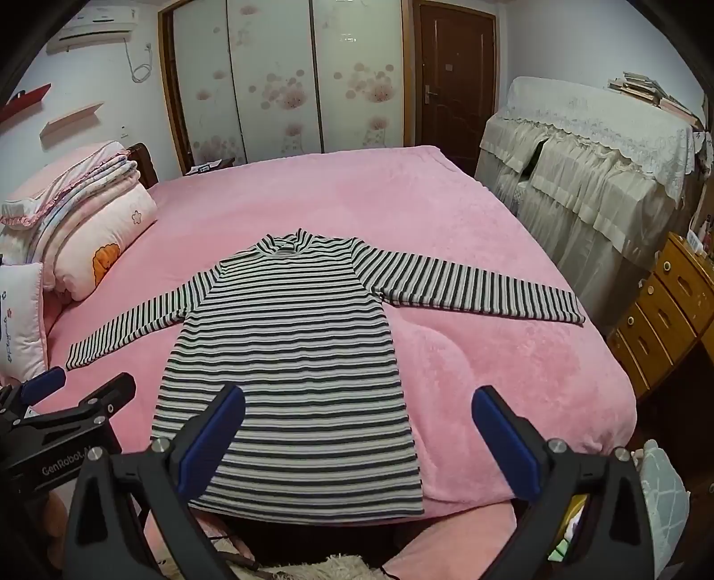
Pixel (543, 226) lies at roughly 1123mm from the camera.
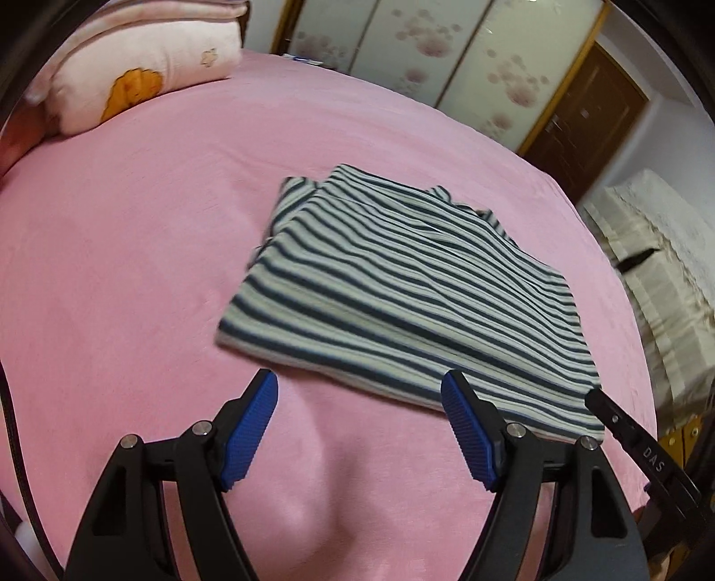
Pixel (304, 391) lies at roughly 151mm from the camera.
